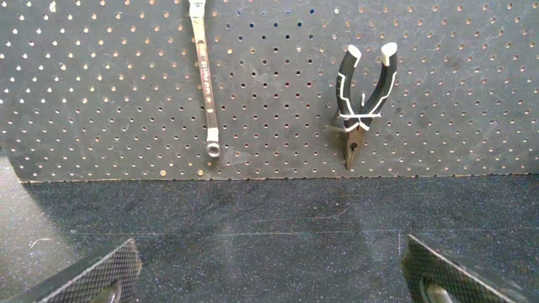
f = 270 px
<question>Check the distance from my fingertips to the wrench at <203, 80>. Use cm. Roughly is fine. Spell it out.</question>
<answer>Twenty-five centimetres</answer>
